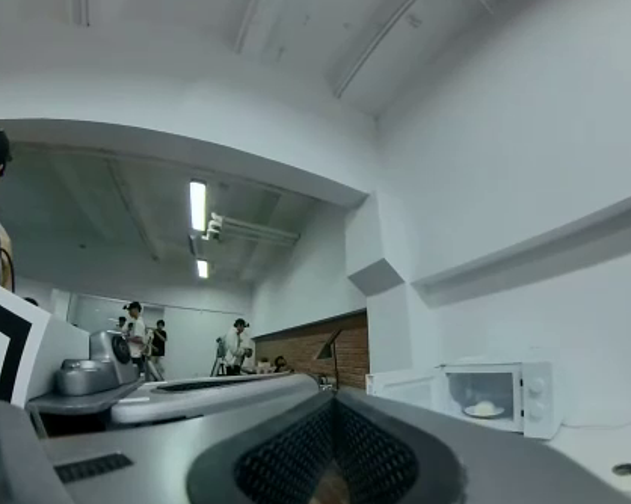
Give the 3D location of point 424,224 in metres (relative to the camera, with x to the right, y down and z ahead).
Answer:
(0.642, -0.179, 1.266)

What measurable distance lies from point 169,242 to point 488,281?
5.504m

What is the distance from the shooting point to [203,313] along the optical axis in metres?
5.546

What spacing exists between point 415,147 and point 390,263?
0.874 m

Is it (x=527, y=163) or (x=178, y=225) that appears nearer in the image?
(x=527, y=163)

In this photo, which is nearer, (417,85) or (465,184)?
(465,184)

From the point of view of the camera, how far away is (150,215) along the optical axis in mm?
3831

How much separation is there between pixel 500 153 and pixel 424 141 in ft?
1.977

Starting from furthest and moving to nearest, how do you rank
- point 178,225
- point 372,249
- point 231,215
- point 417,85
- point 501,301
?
point 178,225
point 231,215
point 417,85
point 372,249
point 501,301

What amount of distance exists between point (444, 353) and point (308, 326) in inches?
78.37

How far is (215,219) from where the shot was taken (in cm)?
314.3

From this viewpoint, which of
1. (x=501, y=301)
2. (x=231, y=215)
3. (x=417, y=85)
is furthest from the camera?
(x=231, y=215)

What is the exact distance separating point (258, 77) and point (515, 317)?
2.294 metres

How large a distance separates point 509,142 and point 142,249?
712.5 cm

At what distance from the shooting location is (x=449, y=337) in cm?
109.5

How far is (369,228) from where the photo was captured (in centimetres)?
148.8

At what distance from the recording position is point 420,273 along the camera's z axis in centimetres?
121.6

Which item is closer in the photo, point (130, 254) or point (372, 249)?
point (372, 249)

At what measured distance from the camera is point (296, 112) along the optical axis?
1616 millimetres

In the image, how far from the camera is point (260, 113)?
1459 mm

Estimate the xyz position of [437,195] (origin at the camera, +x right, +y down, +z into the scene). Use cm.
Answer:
(69.4, -34.6, 121.5)

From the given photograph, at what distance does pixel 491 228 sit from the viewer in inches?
34.15

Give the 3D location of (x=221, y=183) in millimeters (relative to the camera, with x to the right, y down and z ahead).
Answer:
(-1186, -875, 2808)
